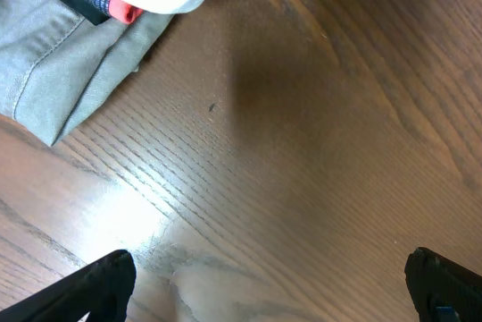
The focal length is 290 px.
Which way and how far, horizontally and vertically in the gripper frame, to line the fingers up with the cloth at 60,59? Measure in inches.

4.6 left, 2.1 up

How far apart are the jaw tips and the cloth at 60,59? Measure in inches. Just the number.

6.4

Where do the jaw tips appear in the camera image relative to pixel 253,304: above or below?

above

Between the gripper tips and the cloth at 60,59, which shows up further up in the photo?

the cloth at 60,59

